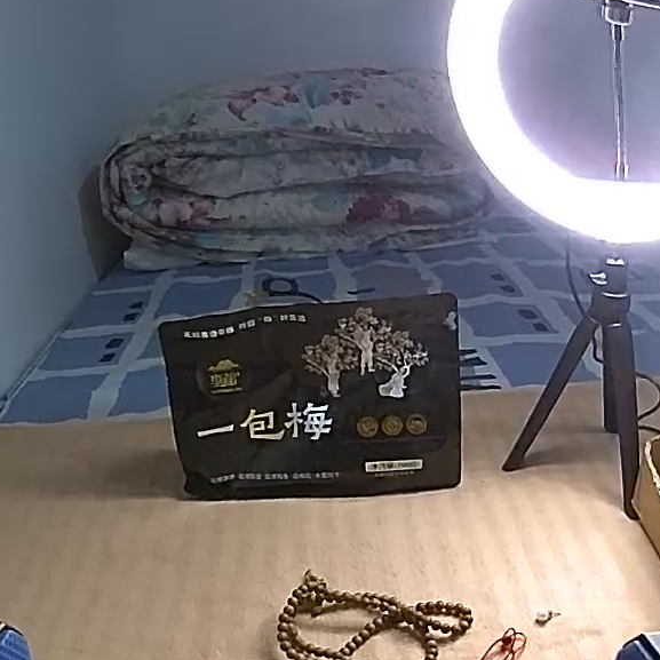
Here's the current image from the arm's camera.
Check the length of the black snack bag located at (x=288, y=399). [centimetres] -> 23.5 centimetres
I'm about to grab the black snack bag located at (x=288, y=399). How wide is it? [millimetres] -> 160 millimetres
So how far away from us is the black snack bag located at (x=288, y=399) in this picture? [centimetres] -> 57.8 centimetres
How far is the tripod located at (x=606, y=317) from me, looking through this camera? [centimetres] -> 52.5 centimetres
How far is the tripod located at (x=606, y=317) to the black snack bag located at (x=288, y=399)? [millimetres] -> 268 millimetres
